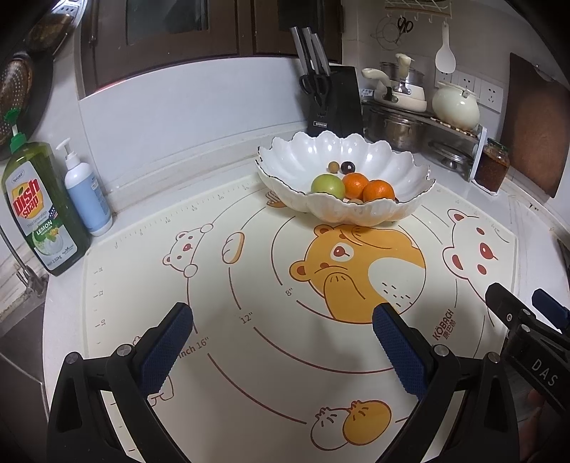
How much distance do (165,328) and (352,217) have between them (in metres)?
0.218

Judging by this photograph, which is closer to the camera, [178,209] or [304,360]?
[304,360]

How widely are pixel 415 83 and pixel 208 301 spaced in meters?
0.730

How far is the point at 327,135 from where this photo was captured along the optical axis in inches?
16.36

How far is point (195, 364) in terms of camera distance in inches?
6.29

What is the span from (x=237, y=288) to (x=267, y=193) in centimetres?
19.1

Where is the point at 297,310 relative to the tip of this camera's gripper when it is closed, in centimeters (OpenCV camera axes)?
(1.4, 3.0, 7.1)

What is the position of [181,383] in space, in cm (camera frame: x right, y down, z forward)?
(-8.6, 12.1, 14.5)

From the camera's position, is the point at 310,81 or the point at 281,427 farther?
the point at 310,81

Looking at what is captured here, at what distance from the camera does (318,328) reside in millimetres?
186

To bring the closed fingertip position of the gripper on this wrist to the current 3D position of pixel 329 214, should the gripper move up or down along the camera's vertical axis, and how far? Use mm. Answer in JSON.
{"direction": "up", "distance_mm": 66}

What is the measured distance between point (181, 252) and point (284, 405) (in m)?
0.215

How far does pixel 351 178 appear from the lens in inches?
12.16

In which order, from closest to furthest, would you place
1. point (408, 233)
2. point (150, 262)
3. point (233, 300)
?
1. point (233, 300)
2. point (150, 262)
3. point (408, 233)

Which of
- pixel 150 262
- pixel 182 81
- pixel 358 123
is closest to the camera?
pixel 150 262

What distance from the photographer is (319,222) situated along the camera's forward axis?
0.299 m

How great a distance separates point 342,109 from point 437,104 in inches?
12.49

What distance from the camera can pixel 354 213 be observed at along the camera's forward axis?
0.233 m

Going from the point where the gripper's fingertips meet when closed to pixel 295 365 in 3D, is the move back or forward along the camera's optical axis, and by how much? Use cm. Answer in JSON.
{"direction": "forward", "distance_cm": 3.1}

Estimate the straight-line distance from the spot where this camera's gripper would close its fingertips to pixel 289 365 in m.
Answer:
0.075

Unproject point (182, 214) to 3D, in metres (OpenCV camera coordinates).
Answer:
(-0.162, -0.045, 0.329)

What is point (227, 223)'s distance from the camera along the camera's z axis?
12.00 inches

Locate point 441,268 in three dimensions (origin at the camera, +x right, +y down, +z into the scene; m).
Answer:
(0.204, 0.034, 0.226)

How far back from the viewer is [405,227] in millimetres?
289

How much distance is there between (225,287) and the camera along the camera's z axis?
0.733ft

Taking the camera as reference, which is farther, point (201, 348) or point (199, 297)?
point (199, 297)

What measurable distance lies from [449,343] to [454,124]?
1.947 ft
